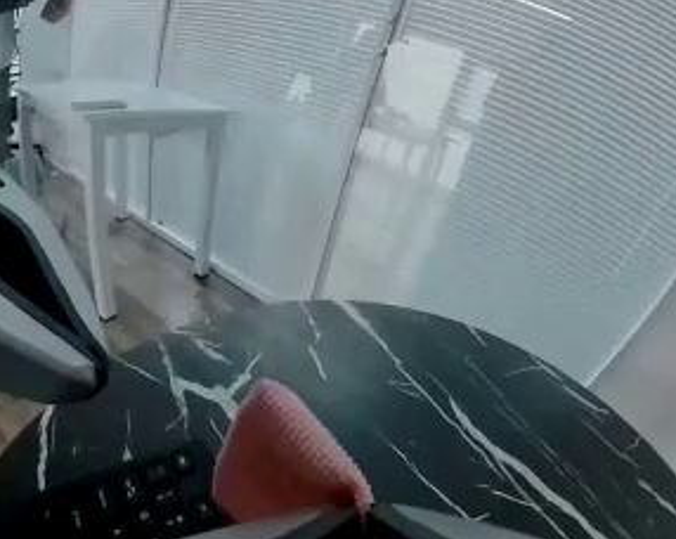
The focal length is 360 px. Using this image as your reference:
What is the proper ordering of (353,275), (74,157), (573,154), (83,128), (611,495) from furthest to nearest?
(74,157) → (353,275) → (83,128) → (573,154) → (611,495)

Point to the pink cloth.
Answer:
[280, 452]

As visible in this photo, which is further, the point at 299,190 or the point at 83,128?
the point at 299,190

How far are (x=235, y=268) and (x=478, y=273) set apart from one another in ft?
3.573

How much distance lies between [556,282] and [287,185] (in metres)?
1.016

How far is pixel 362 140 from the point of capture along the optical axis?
3.879ft

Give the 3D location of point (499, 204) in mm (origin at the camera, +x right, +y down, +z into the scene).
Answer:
(480, -206, 1014)

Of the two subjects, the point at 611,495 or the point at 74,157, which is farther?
the point at 74,157

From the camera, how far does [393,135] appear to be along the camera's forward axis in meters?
1.127

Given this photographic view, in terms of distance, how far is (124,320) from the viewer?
51.78 inches

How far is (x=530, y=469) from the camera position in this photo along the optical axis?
302 millimetres

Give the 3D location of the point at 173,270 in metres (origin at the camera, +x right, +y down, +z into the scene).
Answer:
(-0.787, -0.009, 1.665)

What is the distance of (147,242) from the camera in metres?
1.815

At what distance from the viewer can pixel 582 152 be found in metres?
0.854

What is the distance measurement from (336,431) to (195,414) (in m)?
0.125

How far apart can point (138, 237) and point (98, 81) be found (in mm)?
949

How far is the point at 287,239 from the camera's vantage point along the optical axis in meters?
1.462

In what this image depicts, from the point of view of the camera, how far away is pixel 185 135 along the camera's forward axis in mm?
1551
